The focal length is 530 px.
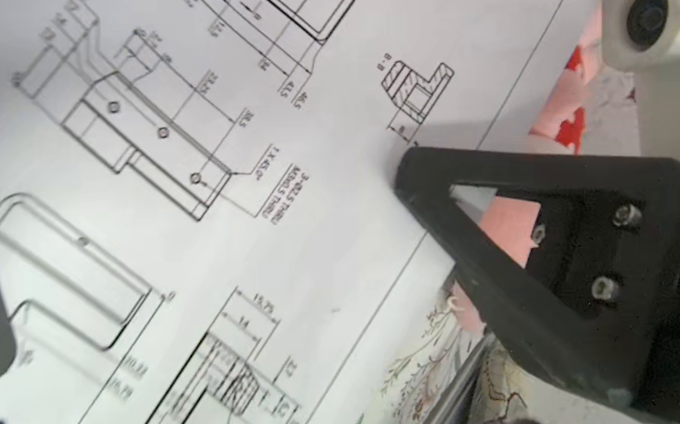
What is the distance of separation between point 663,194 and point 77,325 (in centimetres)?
16.5

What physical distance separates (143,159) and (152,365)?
0.055m

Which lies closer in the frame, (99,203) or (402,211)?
(99,203)

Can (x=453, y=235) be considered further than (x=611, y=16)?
No

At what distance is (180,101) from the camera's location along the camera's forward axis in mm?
143

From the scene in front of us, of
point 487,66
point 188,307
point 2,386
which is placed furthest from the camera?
point 487,66

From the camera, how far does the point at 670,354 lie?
0.153m

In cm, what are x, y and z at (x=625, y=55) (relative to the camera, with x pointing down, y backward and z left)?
(-5.4, -19.9, -9.9)

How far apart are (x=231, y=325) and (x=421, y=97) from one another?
0.094 m

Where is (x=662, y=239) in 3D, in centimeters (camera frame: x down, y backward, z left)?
(0.6, -16.1, -8.6)

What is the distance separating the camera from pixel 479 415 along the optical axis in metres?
0.451

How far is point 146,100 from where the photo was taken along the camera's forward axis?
0.137 meters

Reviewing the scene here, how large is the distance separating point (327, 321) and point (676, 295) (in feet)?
0.315

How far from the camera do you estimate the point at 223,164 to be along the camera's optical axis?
151 mm

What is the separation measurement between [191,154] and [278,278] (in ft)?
0.147

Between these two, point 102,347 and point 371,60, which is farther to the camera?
point 371,60

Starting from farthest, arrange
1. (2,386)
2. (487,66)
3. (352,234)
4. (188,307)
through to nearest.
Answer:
(487,66)
(352,234)
(188,307)
(2,386)

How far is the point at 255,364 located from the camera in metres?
0.164

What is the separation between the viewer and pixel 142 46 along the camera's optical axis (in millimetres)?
135

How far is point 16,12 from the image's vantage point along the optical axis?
0.110 m

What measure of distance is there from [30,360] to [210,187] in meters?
0.063

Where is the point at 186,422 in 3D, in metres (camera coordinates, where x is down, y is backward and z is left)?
(0.057, -0.157, 0.046)

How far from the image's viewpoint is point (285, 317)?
0.546ft
